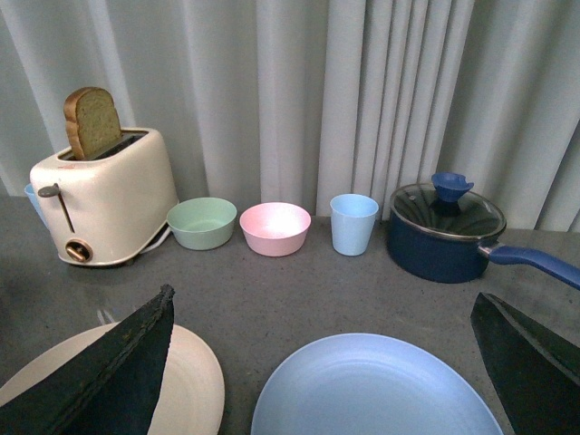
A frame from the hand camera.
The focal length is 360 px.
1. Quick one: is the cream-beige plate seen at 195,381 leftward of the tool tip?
Yes
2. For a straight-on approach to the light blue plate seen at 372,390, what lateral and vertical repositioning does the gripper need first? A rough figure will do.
Right: 76 millimeters, down: 268 millimeters
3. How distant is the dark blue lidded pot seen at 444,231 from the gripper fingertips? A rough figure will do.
438 millimeters
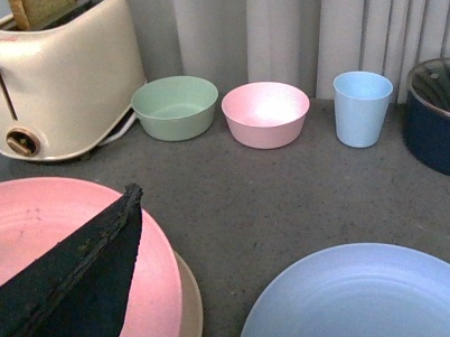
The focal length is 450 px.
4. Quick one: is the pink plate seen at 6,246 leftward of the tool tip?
Yes
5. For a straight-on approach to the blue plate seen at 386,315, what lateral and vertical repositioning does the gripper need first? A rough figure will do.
Right: 76 millimeters, down: 267 millimeters
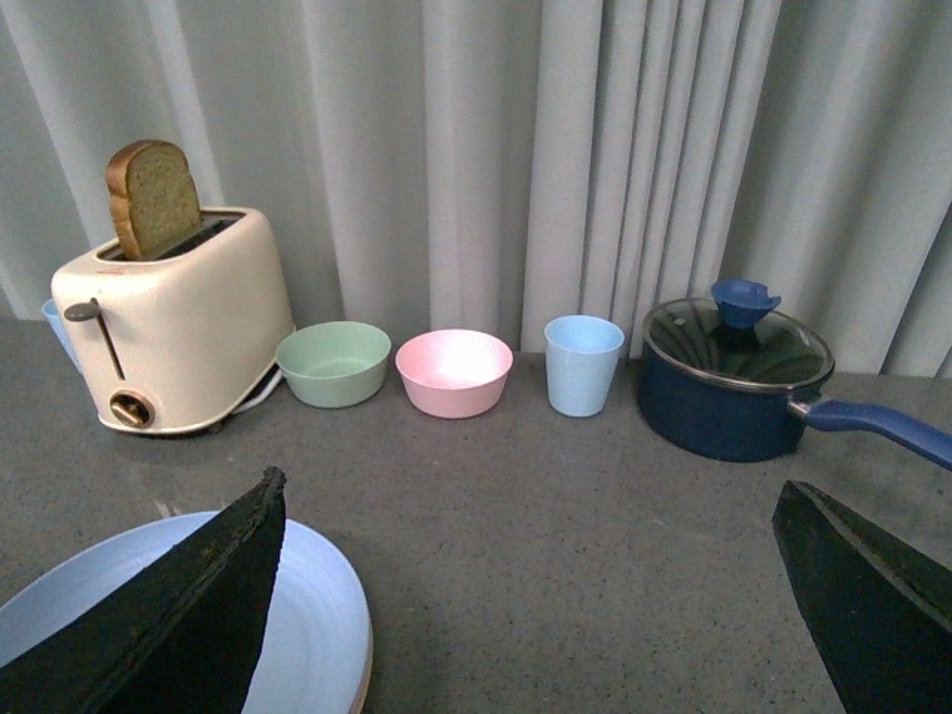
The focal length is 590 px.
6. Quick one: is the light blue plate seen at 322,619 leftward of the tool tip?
Yes
